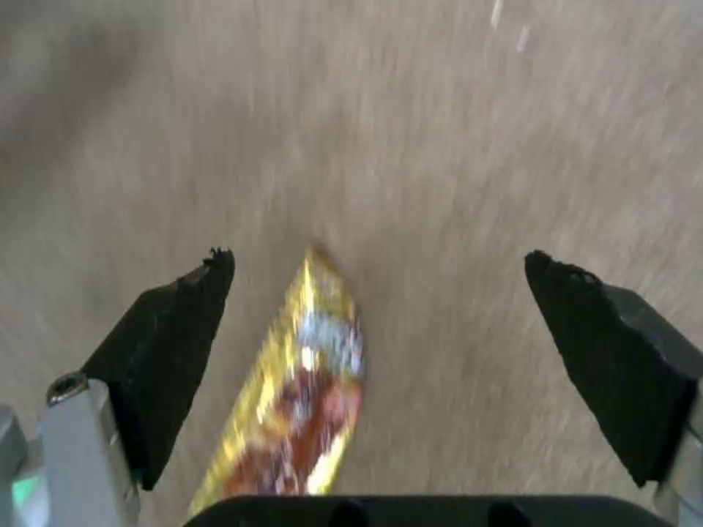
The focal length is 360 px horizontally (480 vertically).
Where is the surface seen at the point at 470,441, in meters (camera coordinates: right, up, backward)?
(0.077, -0.086, -0.231)

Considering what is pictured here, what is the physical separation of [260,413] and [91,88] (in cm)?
26.4

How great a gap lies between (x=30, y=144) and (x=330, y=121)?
0.25 meters

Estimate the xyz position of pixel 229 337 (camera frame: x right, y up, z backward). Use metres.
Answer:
(-0.087, -0.039, -0.253)

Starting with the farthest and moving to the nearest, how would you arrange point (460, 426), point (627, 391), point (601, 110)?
point (601, 110) > point (460, 426) > point (627, 391)

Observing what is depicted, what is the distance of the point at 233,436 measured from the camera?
22.7cm

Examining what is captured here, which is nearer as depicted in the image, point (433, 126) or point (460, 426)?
point (460, 426)

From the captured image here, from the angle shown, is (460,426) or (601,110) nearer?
(460,426)

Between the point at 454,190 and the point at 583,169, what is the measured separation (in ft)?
0.34

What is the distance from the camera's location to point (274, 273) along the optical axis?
0.26 meters

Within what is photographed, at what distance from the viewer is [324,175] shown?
11.08 inches

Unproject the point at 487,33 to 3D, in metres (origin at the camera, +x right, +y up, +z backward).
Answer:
(0.119, 0.153, -0.310)

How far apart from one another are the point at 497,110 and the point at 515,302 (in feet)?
0.40

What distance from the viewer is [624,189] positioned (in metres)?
0.27

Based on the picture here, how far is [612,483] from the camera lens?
0.730 feet

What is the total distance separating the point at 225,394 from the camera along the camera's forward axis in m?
0.24

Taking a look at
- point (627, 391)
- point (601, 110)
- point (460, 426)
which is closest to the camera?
point (627, 391)

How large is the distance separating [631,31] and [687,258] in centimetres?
15.6

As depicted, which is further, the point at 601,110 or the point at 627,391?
the point at 601,110

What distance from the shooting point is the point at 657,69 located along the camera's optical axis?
0.969 feet

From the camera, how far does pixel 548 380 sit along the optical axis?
239mm

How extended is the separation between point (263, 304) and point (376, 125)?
14.0 centimetres

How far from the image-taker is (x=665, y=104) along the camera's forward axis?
287mm
